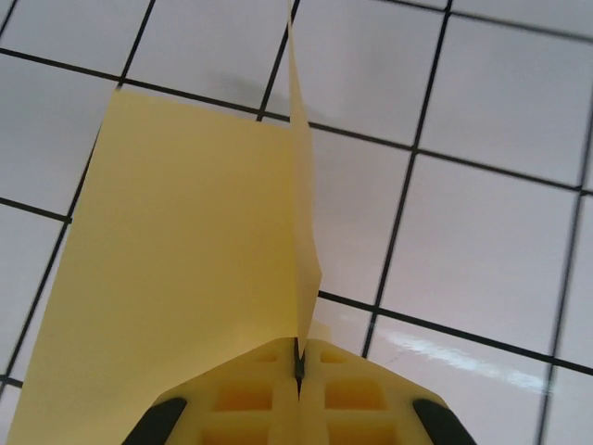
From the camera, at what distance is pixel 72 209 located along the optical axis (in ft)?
0.769

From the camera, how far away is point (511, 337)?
204mm

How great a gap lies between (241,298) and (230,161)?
8.5 cm

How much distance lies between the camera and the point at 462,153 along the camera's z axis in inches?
8.80

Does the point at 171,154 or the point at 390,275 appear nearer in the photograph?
the point at 390,275

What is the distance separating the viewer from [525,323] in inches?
8.05

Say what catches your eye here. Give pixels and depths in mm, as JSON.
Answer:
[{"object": "thin pale-yellow square paper sheet", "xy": [177, 279], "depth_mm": 221}, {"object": "white table tiles", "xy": [482, 233], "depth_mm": 215}]

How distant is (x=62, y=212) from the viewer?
23.4 centimetres

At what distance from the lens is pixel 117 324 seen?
218 mm

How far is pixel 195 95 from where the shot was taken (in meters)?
0.243

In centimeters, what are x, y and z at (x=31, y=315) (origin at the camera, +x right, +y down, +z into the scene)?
(-16.3, 5.6, 22.4)

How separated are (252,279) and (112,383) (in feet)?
0.333

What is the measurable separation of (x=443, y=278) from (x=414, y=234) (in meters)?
0.030

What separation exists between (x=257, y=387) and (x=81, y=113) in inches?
9.65

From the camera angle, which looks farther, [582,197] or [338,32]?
[338,32]

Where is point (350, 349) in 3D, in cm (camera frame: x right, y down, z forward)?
(3.2, 7.1, 20.8)

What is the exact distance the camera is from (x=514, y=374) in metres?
0.200
